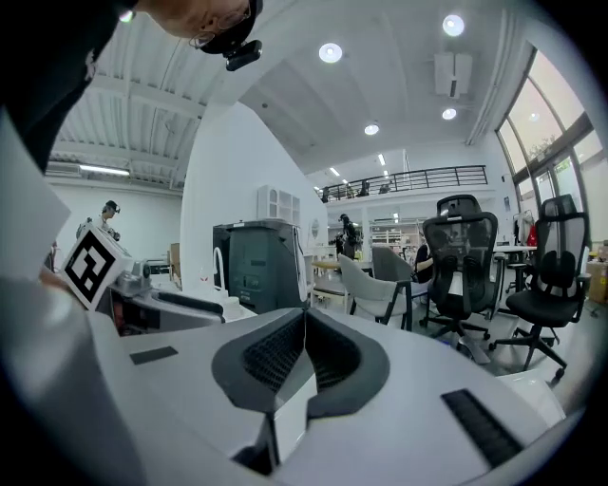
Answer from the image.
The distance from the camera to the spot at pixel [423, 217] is 16ft.
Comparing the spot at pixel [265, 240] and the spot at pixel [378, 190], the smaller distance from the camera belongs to the spot at pixel [265, 240].
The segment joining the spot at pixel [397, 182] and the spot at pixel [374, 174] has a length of 6ft.
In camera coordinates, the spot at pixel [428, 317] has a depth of 3ft.
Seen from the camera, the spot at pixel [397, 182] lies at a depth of 16ft.
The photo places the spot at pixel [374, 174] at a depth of 21ft.
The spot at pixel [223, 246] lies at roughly 5ft from the camera.
